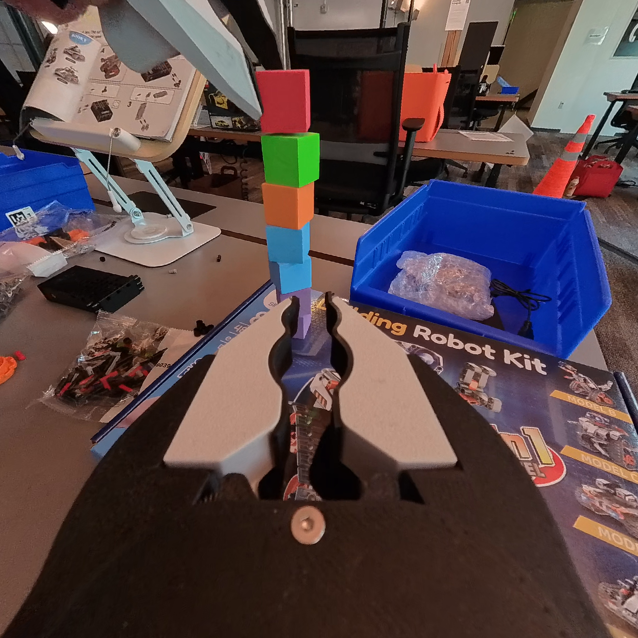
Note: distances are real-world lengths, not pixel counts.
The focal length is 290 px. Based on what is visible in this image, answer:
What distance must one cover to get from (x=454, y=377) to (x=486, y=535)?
186 mm

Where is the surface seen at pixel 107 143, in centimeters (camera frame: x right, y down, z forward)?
(-27.6, -22.8, 37.4)

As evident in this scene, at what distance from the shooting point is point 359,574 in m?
0.043

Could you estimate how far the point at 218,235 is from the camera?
547mm

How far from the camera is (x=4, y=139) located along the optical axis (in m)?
3.222

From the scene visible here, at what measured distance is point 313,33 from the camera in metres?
1.050

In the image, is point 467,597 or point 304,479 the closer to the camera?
point 467,597

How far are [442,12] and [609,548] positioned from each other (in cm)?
766.4

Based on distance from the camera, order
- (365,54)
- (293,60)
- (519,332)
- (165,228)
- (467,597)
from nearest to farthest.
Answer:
(467,597) → (519,332) → (165,228) → (365,54) → (293,60)

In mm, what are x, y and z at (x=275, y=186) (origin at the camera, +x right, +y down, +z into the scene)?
(-27, -81, 177)

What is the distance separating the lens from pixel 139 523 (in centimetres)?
5.1

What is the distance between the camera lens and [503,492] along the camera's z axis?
0.191 ft

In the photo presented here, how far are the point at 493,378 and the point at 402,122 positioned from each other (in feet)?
5.452

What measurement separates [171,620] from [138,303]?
16.35 inches

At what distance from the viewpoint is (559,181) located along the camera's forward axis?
248.9 centimetres

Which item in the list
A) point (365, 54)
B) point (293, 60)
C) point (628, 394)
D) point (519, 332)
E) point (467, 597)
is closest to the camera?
point (467, 597)

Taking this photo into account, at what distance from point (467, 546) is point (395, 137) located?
1.465 metres

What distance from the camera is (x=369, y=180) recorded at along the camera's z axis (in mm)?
1395

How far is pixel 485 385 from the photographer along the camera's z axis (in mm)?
217

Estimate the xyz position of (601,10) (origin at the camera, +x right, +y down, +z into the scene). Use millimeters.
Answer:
(4780, -5218, 5159)

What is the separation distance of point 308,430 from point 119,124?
0.451 m

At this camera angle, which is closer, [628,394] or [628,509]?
[628,509]

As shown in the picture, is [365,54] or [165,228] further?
[365,54]
